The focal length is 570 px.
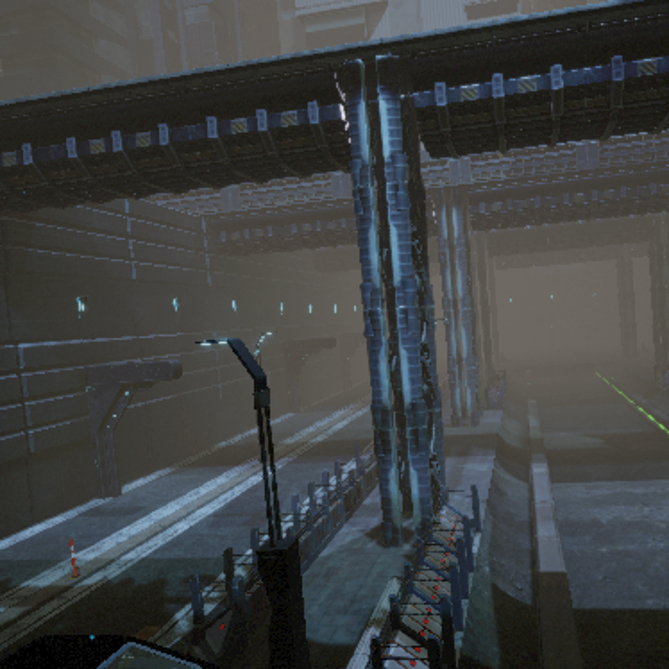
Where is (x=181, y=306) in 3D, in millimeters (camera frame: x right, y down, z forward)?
(-7111, -1292, 29537)

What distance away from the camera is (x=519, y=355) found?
233 ft

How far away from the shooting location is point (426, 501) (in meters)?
14.0

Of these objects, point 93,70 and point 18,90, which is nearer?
point 18,90

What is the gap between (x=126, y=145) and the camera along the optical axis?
53.0ft

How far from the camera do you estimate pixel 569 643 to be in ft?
31.8

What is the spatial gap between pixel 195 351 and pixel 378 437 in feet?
58.4

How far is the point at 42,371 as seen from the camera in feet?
69.8

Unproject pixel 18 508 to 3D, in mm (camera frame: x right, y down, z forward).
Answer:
(-9811, 5623, 20095)

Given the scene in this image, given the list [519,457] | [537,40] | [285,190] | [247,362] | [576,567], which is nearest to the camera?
[247,362]

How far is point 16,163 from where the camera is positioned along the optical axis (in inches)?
678

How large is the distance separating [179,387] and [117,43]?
36496 millimetres

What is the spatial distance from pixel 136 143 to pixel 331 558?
1173 centimetres

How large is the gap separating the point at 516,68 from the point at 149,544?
1581 cm

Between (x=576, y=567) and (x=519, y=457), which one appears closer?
(x=576, y=567)

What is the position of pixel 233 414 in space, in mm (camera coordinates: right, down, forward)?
(-5328, 4517, 33328)

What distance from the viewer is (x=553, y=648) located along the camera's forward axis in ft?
31.5

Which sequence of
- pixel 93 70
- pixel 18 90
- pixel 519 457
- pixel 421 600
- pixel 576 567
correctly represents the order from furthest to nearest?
1. pixel 93 70
2. pixel 18 90
3. pixel 519 457
4. pixel 576 567
5. pixel 421 600

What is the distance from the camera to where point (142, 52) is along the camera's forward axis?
5319 centimetres

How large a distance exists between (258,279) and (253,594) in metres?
27.4

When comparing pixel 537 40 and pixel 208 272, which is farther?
pixel 208 272

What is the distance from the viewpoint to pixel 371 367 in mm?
14313

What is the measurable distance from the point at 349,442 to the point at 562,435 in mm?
11318
